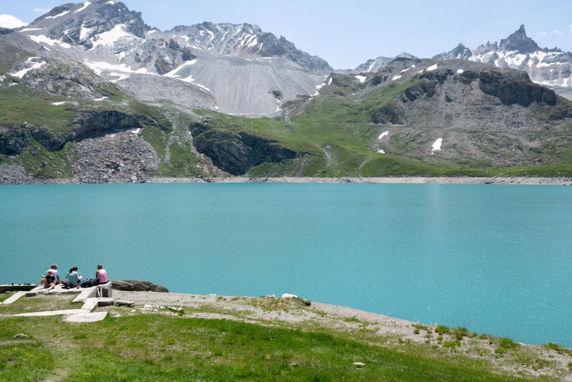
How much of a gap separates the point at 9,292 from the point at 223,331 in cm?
2111

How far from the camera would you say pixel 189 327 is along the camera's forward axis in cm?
2410

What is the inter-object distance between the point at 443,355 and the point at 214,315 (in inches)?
616

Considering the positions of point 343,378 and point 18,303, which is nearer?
point 343,378

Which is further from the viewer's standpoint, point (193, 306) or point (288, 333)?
point (193, 306)

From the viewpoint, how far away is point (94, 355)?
18.1 m

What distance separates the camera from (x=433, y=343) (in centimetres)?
2534

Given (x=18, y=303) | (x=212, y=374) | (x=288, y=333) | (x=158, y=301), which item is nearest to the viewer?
(x=212, y=374)

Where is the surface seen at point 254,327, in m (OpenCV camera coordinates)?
(-1.97, 8.53, 25.00)

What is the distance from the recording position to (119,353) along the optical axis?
750 inches

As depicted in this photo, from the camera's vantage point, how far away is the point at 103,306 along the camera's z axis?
29022 millimetres

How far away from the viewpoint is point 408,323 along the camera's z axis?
31550 millimetres

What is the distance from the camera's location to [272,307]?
110ft

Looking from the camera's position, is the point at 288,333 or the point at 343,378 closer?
the point at 343,378

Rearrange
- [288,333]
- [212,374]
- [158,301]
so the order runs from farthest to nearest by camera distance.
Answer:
[158,301] > [288,333] > [212,374]

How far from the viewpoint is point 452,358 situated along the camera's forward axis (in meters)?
22.2

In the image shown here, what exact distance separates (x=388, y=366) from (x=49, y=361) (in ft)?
49.1

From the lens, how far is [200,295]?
3925 centimetres

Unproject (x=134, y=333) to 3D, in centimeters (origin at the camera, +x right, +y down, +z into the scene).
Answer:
(-834, 793, 2225)

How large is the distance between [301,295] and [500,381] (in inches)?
1201

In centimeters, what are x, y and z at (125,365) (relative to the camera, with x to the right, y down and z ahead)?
(-679, 745, 1706)

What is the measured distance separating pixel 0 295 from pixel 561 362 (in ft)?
126

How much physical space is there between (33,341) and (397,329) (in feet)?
72.6
